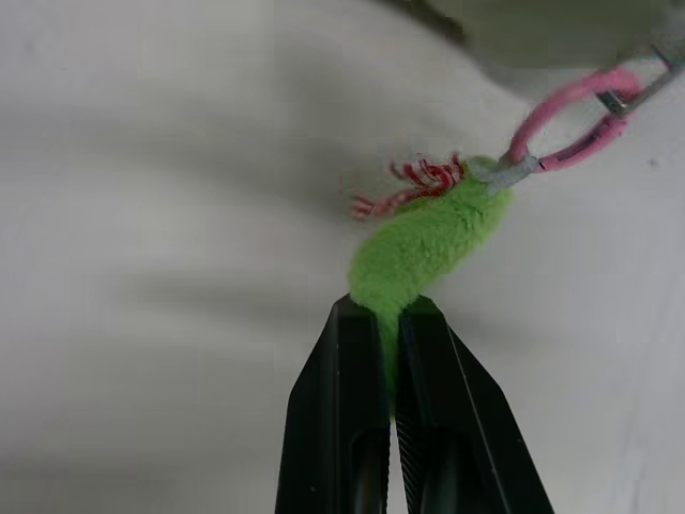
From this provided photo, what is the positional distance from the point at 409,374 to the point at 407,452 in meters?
0.01

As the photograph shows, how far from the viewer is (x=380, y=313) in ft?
0.26

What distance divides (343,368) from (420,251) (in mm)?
29

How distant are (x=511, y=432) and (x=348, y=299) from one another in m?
0.04

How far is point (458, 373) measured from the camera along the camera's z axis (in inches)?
2.66

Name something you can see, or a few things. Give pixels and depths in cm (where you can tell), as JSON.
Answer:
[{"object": "pink ring", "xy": [567, 123]}, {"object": "green plush keychain", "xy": [424, 243], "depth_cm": 8.4}]

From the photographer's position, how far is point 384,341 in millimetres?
77

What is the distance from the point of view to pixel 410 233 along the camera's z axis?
0.09 m

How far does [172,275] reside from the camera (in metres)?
0.12

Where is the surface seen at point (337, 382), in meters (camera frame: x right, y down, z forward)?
(0.000, 0.019, 0.065)

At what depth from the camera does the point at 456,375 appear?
0.220 feet

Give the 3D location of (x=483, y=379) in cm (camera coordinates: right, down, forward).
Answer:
(2.3, 2.0, 6.8)

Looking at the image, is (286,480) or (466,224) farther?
(466,224)

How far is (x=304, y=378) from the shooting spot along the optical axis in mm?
68

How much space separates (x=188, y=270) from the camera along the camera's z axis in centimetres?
12.4
